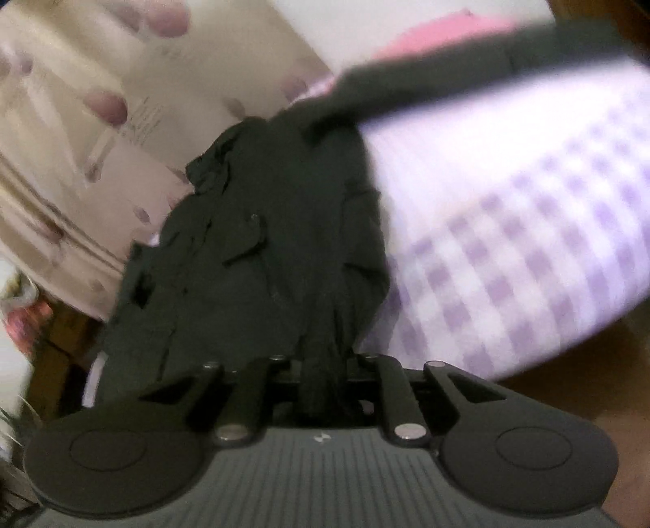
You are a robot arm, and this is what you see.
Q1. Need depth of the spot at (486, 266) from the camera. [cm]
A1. Around 12.6 cm.

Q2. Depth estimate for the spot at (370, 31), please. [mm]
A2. Around 501 mm.

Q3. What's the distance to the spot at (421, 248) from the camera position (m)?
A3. Around 0.157 m.

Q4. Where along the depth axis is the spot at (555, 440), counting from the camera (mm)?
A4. Around 43 mm.

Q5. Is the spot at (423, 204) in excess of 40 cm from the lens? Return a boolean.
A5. False

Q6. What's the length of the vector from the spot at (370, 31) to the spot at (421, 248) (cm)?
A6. Around 62.0 cm.

